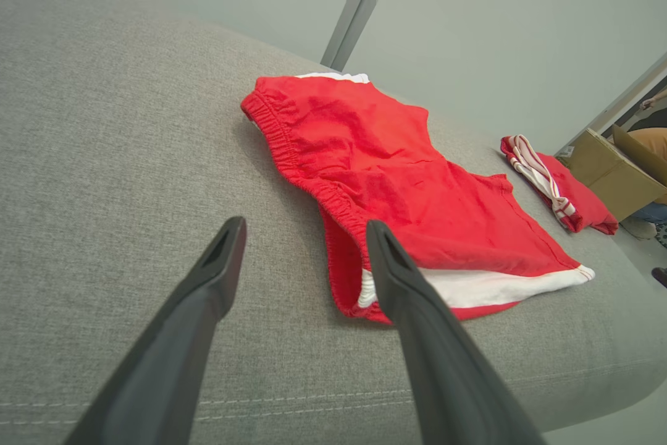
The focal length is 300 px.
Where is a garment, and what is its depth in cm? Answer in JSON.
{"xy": [477, 233], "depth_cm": 26.2}
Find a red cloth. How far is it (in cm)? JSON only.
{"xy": [578, 207], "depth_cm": 37.7}
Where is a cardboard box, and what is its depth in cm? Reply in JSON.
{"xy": [625, 173], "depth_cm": 87.9}
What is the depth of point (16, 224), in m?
0.14
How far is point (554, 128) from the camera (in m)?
0.91
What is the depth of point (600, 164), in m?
0.91
